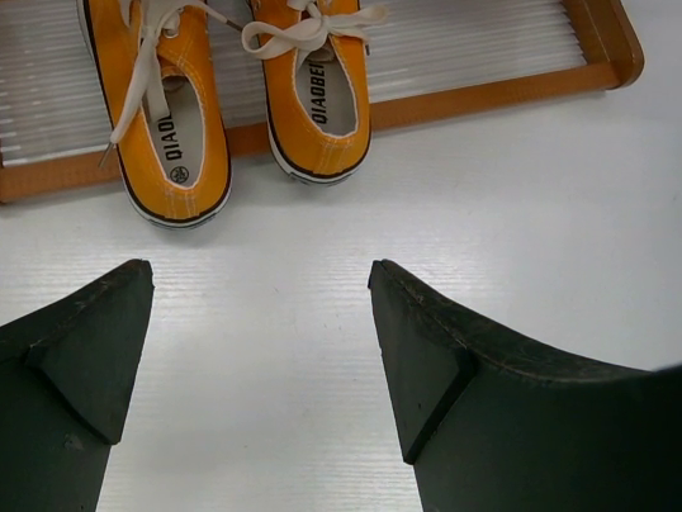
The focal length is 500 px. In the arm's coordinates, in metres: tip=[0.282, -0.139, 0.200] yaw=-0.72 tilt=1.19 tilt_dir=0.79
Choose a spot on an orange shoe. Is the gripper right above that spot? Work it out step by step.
Orange shoe: pixel (308, 27)
Spot straight below the gripper: (230, 320)
Error right in the picture ≈ 0.037 m
Error up in the picture ≈ 0.158 m
Picture right, in the arm's axes = (cos(yaw), sin(yaw)) = (cos(-0.72), sin(-0.72)) = (0.752, -0.659)
Picture up, in the arm's axes = (-sin(yaw), cos(yaw)) = (0.659, 0.752)
Move = error right · picture right + error up · picture up = 0.037 · (0.752, -0.659) + 0.158 · (0.659, 0.752) = (0.132, 0.094) m
Target = tip + move = (0.282, -0.139) + (0.132, 0.094) = (0.414, -0.045) m
Distance to move = √(0.132² + 0.094²) = 0.162 m
Lined up (within 0.02 m)? 0.162 ≥ 0.02, so no
